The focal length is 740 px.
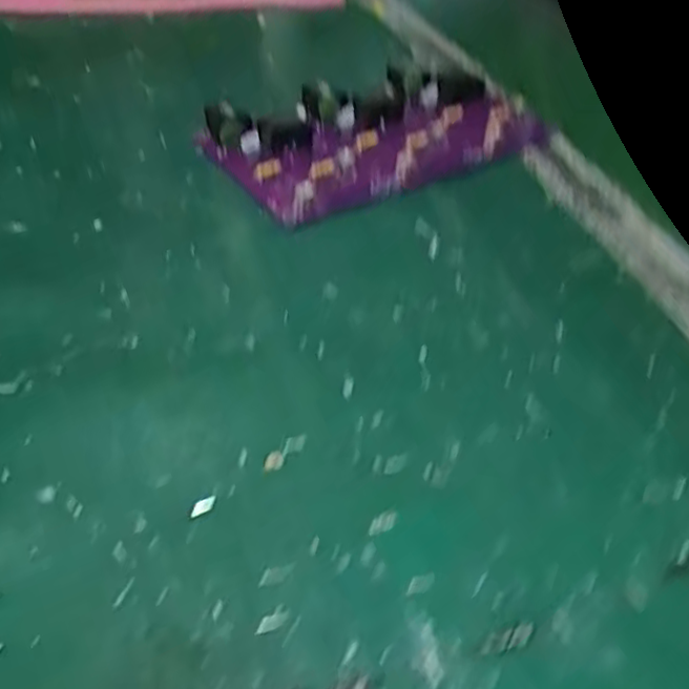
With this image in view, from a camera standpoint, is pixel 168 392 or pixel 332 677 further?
pixel 168 392

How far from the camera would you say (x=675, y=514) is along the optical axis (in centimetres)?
32.2

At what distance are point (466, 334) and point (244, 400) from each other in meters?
0.13

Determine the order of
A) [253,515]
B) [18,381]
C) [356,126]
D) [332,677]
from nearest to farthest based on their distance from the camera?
[332,677], [253,515], [18,381], [356,126]

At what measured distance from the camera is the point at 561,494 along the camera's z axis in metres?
0.33

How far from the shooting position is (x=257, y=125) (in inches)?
21.41

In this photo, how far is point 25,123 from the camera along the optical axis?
0.57 m

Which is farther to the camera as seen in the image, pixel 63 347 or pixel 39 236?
pixel 39 236

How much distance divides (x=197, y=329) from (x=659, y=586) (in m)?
0.25

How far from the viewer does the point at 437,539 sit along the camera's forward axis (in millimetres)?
307

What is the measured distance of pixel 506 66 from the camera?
900mm

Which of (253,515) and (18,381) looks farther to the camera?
(18,381)

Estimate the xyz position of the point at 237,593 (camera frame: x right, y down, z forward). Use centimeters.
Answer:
(-4.1, 9.5, 28.2)

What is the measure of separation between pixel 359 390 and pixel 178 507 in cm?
10.7

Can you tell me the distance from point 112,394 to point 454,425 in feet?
0.54

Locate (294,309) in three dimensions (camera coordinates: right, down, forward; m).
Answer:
(-0.028, -0.020, 0.412)

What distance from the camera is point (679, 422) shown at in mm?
365

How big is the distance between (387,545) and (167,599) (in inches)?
3.51

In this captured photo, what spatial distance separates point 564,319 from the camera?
42.0cm

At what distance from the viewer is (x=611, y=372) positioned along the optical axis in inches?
15.28

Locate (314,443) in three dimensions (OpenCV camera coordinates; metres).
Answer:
(-0.014, 0.046, 0.343)

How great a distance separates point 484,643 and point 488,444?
100 millimetres

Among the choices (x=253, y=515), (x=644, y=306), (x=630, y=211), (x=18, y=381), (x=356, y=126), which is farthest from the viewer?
(x=356, y=126)
